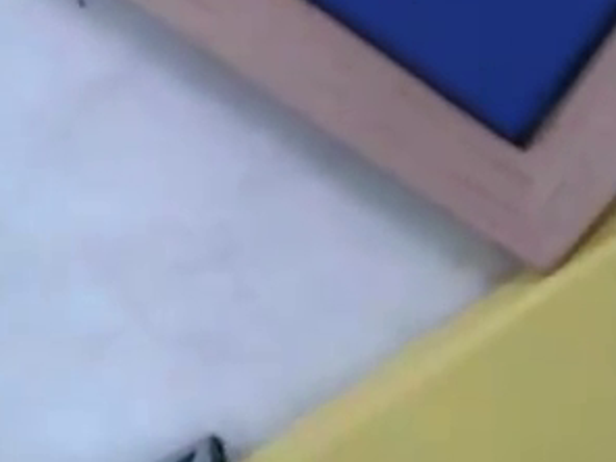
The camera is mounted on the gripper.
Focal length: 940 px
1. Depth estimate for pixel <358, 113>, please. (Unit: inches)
4.1 inches
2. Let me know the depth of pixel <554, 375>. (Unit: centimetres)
10.9 centimetres
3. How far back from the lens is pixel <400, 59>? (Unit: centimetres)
10.2 centimetres
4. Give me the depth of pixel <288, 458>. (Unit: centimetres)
11.3 centimetres
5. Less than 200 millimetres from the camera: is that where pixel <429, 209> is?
Yes
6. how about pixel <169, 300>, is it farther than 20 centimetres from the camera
No
